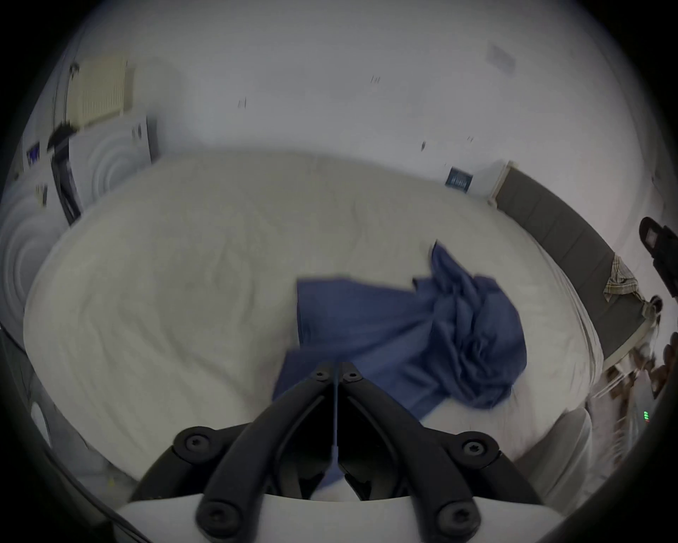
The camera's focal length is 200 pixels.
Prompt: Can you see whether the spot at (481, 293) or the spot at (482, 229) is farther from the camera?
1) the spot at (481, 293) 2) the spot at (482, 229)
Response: 2

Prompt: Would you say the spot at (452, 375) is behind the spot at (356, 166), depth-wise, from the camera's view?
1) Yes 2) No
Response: 2

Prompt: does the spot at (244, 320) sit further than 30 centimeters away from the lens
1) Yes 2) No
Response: 2

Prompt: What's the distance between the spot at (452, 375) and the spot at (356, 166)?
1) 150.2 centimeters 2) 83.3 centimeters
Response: 2

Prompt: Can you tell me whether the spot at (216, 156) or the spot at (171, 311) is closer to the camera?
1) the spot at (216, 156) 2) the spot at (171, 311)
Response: 2

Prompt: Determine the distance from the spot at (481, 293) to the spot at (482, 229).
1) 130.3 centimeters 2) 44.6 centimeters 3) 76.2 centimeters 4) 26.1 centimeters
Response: 2

